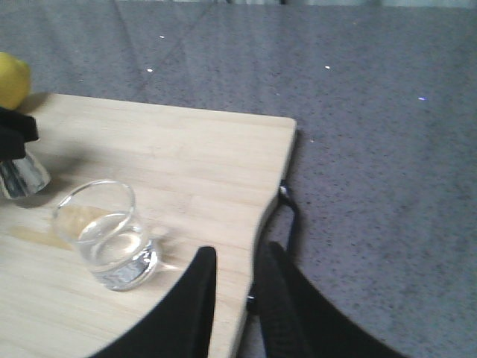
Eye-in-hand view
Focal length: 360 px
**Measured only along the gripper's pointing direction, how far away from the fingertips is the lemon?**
12.0 inches

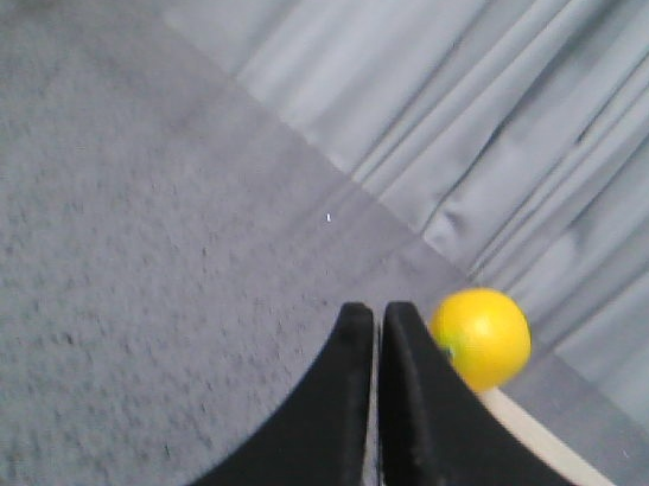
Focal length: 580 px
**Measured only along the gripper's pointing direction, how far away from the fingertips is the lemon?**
8.5 inches

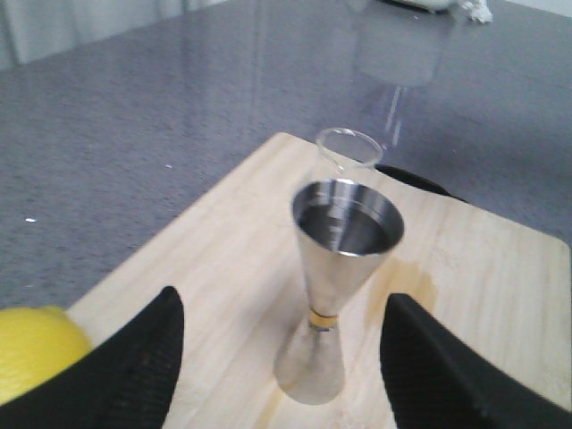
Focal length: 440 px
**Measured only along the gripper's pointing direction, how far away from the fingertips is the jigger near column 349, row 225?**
3.4 inches

